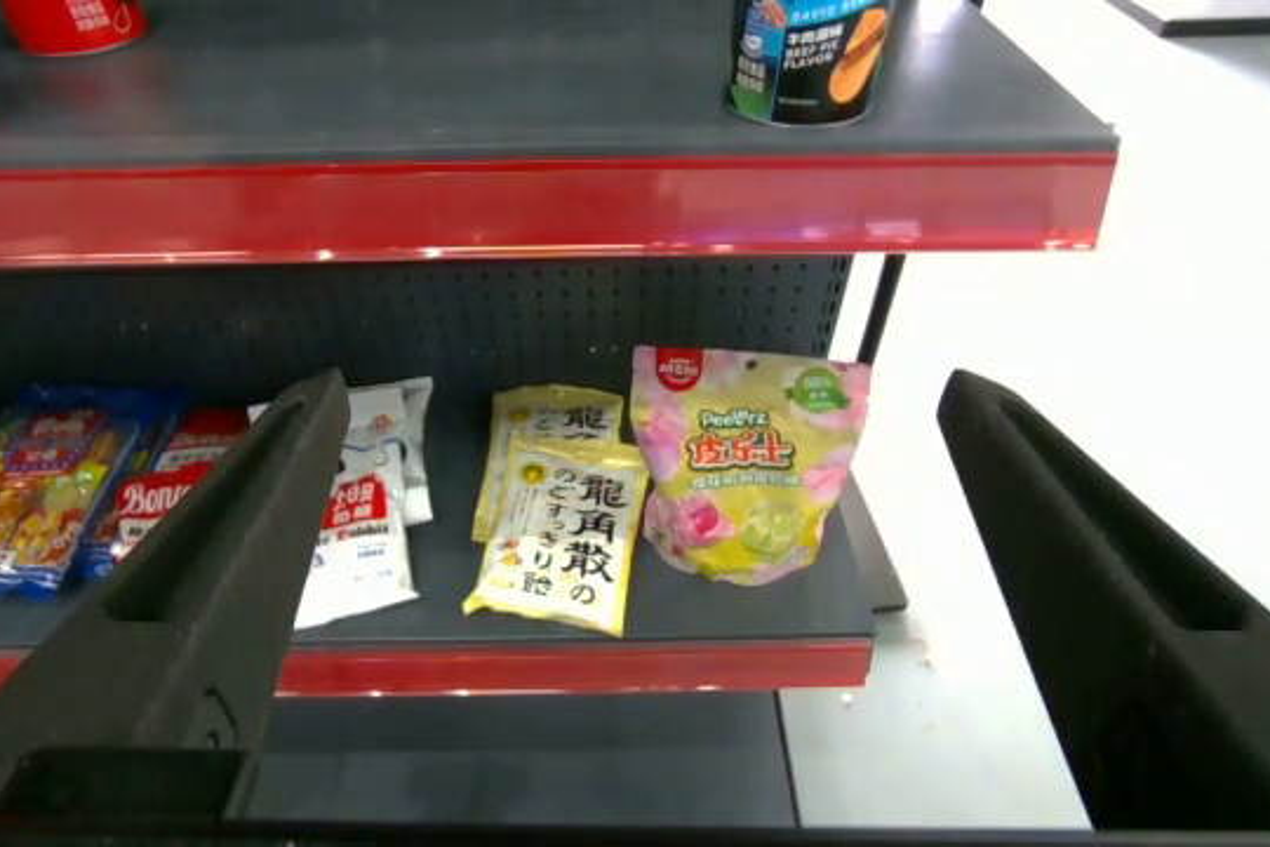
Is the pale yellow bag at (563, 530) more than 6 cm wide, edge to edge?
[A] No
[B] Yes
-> [B]
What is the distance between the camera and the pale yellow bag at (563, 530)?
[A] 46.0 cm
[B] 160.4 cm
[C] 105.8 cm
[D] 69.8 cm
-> [D]
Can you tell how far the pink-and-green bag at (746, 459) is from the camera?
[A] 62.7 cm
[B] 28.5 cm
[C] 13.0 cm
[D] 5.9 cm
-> [A]
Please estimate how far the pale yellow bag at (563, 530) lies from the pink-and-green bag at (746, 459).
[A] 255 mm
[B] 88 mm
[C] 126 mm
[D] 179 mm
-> [D]
